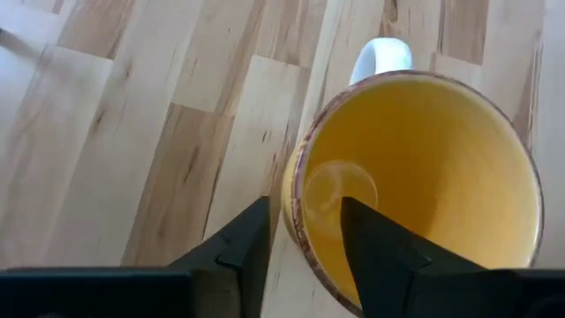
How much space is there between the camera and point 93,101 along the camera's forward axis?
0.661 feet

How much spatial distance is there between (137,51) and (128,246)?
0.461 ft

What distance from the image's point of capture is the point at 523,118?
0.240m

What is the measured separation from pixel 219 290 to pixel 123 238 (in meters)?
0.180

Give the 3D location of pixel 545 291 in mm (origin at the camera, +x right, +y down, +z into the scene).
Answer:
(33, 17, 36)

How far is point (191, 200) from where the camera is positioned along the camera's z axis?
0.200 m

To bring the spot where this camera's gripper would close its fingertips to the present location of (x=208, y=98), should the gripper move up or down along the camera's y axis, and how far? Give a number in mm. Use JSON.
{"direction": "up", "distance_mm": 66}

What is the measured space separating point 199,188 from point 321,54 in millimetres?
140

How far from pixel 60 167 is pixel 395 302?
0.726 feet

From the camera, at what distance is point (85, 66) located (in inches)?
8.05

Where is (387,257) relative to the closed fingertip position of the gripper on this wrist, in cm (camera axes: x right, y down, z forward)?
(1.5, 0.4, -4.0)

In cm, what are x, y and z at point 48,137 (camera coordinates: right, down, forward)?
(-16.2, -1.7, 19.5)

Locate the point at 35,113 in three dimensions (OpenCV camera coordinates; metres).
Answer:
(-0.172, -0.033, 0.196)

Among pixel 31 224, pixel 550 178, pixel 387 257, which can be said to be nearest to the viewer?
pixel 387 257

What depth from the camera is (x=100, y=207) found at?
0.632ft

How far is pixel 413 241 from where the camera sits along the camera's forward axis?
0.070 metres

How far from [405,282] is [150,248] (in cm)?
17.9

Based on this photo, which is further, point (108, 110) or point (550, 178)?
point (550, 178)

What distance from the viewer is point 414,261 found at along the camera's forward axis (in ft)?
0.201

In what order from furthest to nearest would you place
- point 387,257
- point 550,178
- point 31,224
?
1. point 550,178
2. point 31,224
3. point 387,257

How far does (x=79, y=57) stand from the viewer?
8.06 inches

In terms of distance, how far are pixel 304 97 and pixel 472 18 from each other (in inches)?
6.82

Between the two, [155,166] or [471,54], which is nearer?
[155,166]

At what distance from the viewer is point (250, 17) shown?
22.5 centimetres

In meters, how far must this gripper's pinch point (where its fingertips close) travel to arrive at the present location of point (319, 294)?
0.119

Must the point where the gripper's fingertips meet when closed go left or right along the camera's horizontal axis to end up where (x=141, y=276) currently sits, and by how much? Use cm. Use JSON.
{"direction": "left", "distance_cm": 2.7}
